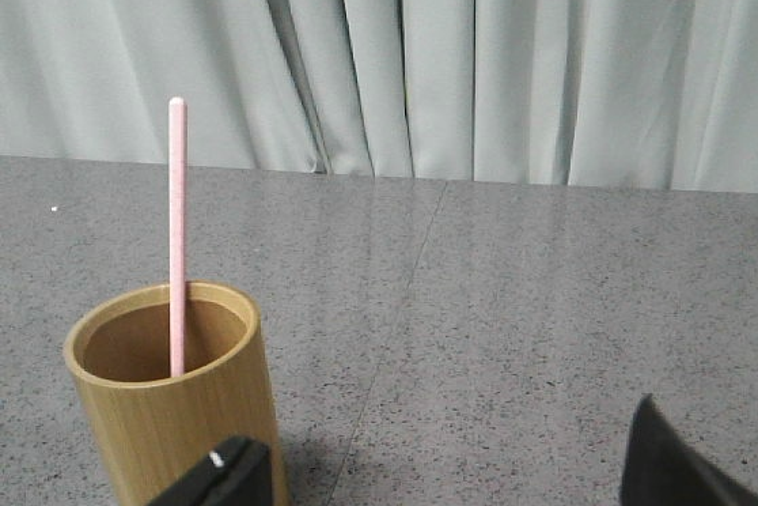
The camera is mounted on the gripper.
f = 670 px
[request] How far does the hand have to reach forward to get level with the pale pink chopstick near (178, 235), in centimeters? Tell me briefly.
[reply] 20.5 cm forward.
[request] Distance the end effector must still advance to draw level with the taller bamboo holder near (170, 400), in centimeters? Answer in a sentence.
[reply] The taller bamboo holder near (170, 400) is 14.3 cm ahead.
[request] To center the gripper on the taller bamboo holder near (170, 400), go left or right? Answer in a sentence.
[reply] For the taller bamboo holder near (170, 400), it's left.
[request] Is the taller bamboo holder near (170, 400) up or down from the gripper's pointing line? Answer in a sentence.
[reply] In the gripper's own frame, pointing straight at the taller bamboo holder near (170, 400) requires the gripper to move down.
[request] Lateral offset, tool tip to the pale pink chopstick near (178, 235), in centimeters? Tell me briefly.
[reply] 12.2 cm to the left.
